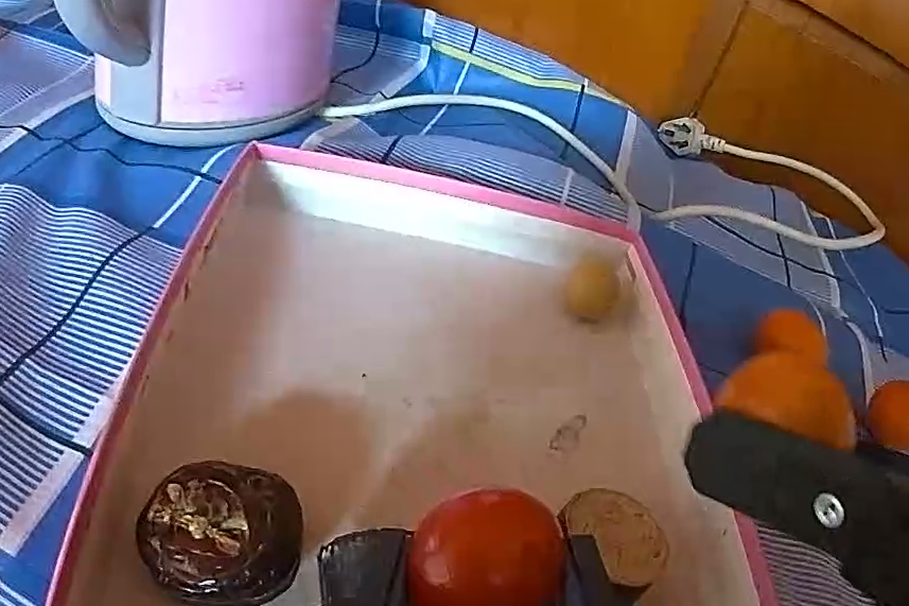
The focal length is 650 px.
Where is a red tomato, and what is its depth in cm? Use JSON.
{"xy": [485, 563], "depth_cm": 10.4}
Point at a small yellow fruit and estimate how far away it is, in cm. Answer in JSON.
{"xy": [596, 286], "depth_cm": 27.9}
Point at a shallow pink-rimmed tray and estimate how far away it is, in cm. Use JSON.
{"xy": [367, 333], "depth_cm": 24.2}
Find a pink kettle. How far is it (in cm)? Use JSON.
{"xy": [237, 27], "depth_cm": 26.8}
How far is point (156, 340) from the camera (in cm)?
17.9
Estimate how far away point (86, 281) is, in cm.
21.9
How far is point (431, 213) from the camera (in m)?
0.289
